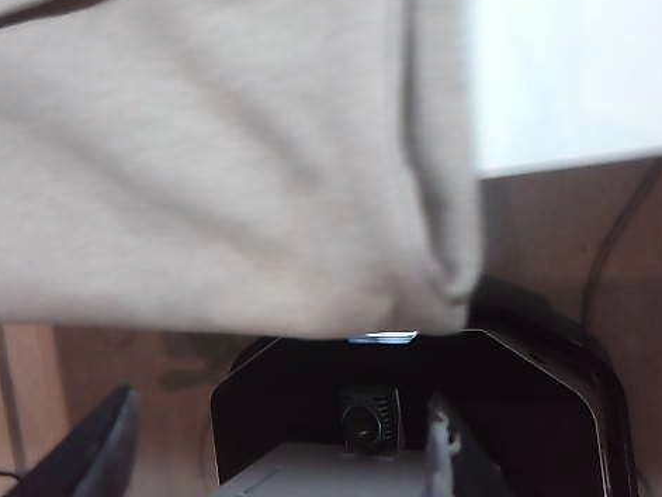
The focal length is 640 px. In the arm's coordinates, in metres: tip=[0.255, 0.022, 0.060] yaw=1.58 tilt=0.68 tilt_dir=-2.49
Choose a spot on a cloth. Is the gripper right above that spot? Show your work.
Cloth: pixel (173, 85)
Spot straight below the gripper: (367, 346)
Offset right in the image ≈ -0.050 m
Offset up in the image ≈ 0.052 m
Image right, in the arm's axes = (cos(yaw), sin(yaw)) = (cos(1.58), sin(1.58)) = (-0.009, 1.000)
Image up, in the arm's axes = (-sin(yaw), cos(yaw)) = (-1.000, -0.009)
Move = offset right × image right + offset up × image up = -0.050 × (-0.009, 1.000) + 0.052 × (-1.000, -0.009) = (-0.052, -0.050) m
New position = tip + move = (0.255, 0.022) + (-0.052, -0.050) = (0.203, -0.028) m
Distance to move = √((-0.052)² + (-0.050)²) = 0.072 m
Lined up (within 0.02 m)? 0.072 ≥ 0.02, so no
